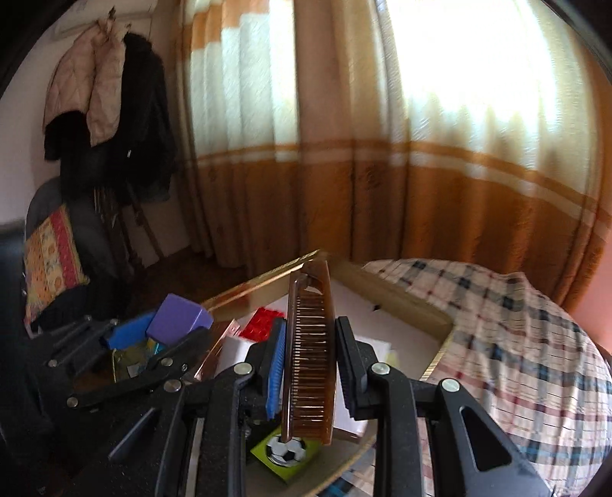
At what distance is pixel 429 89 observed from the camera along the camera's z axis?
400 millimetres

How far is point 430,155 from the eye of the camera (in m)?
0.491

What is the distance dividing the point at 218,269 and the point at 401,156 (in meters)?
1.282

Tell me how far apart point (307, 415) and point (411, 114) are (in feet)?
2.071

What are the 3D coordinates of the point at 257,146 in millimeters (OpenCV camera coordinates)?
(-206, -478, 857)

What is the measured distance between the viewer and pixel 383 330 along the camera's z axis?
0.241 meters

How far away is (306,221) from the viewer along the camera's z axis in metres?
0.711

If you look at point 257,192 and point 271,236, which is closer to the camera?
point 257,192

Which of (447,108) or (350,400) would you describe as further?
(447,108)

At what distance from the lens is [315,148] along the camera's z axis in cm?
59.8

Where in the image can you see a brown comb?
(310, 356)

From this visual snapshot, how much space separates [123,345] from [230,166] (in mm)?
1111

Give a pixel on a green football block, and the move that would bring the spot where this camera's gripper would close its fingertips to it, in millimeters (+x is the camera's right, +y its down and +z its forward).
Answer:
(287,453), offset (-15, 84, -17)

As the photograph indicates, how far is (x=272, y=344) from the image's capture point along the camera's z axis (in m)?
0.093

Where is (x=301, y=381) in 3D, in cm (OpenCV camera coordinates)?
(-0.3, 5.4, 9.7)

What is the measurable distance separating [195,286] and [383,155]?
4.057ft

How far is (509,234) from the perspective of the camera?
42.0 centimetres

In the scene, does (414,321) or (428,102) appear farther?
(428,102)

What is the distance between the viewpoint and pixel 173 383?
66 mm
